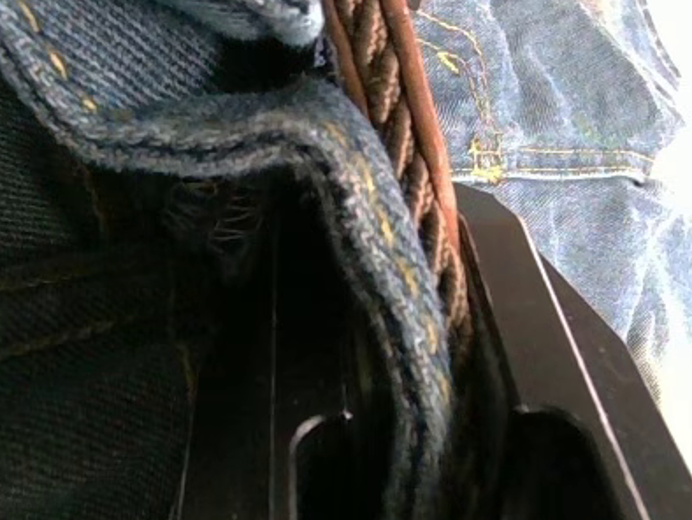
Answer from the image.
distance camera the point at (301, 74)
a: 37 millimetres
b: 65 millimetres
b
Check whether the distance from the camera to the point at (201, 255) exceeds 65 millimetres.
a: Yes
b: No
a
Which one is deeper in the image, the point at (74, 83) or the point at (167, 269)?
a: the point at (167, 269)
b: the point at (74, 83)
a
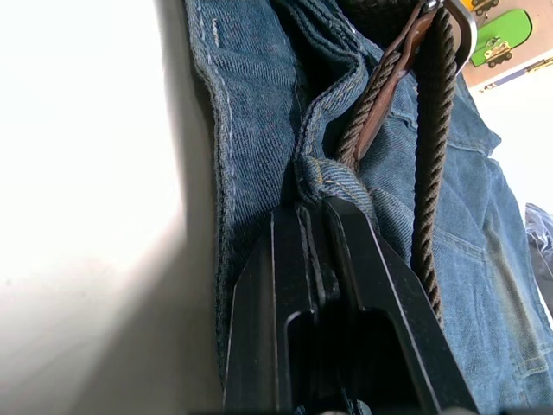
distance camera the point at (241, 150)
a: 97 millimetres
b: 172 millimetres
a
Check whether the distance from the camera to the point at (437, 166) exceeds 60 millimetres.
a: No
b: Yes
b
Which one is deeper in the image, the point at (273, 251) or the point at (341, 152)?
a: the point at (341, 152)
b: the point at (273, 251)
a
